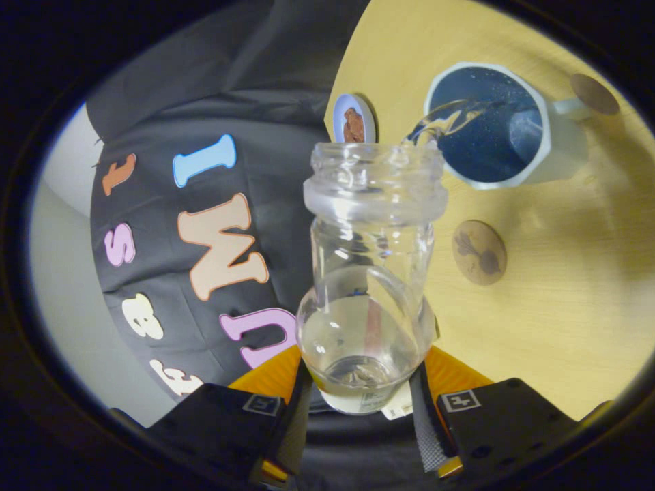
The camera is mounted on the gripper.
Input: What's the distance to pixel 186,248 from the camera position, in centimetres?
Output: Roughly 73.1 cm.
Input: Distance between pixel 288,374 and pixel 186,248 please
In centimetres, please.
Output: Roughly 82.5 cm in a straight line.
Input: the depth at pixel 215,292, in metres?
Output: Somewhere near 0.742 m.
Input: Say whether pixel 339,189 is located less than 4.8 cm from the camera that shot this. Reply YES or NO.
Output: NO.
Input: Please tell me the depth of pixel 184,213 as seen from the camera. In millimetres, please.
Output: I'd say 729 mm.
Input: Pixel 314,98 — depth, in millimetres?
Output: Approximately 718 mm.
